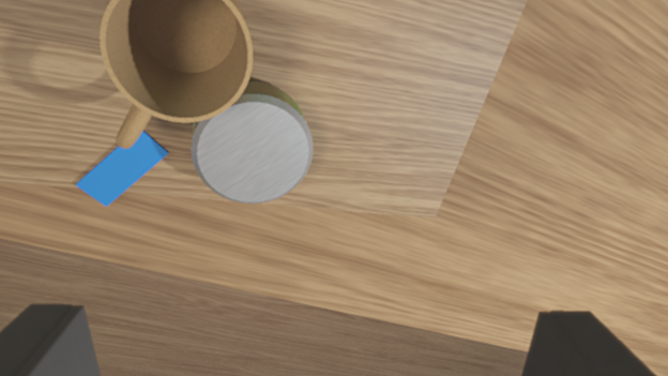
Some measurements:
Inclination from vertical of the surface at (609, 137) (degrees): 90
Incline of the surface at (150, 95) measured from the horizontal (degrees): 89
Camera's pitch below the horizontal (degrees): 56
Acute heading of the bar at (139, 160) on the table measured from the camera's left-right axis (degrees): 36
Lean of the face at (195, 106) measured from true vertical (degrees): 1
